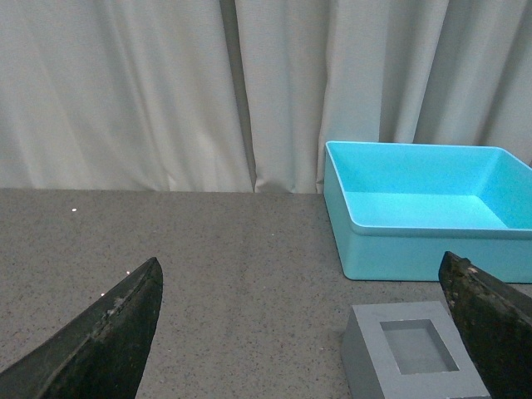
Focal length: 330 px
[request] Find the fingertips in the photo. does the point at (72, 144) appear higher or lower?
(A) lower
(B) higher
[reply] (B) higher
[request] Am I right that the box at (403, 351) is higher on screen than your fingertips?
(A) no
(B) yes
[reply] (A) no
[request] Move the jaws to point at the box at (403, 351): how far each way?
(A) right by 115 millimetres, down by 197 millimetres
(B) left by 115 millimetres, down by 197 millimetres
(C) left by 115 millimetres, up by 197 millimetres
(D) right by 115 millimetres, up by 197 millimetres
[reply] (A) right by 115 millimetres, down by 197 millimetres
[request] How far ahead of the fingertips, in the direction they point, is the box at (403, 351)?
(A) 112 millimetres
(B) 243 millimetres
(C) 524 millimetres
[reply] (A) 112 millimetres
